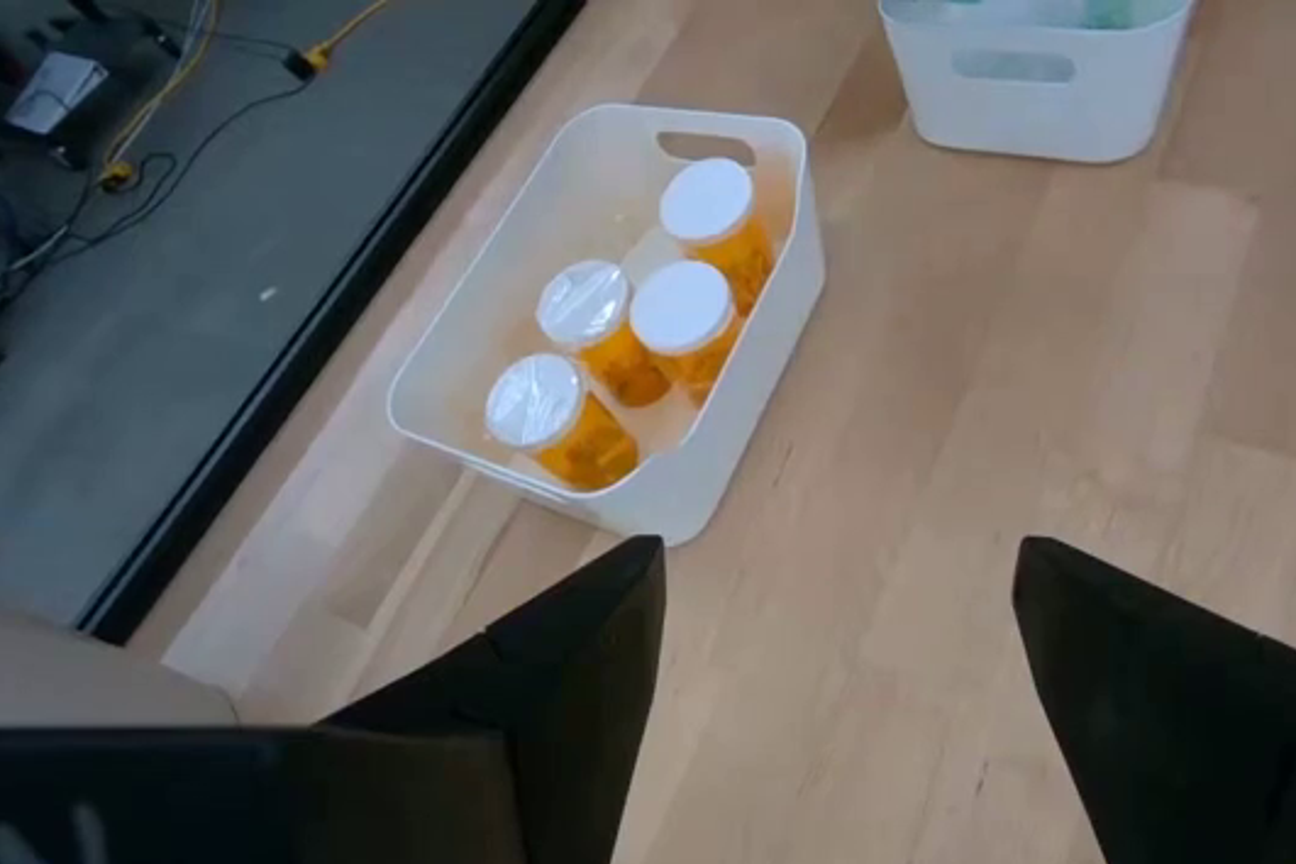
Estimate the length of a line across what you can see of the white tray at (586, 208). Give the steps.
True span ≈ 15.9 cm
Edge pixels: (495, 228), (781, 371)
Apparent span = √((781 − 495)² + (371 − 228)²) = 320 px
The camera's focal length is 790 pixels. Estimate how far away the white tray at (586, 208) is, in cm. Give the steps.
Distance = focal length × true span ÷ apparent span = 790 × 15.9 ÷ 320 = 39.3 cm
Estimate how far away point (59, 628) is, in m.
0.35
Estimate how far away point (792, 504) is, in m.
0.37
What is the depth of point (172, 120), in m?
2.57
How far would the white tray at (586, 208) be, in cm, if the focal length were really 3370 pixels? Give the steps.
Distance = focal length × true span ÷ apparent span = 3370 × 15.9 ÷ 320 = 167.4 cm
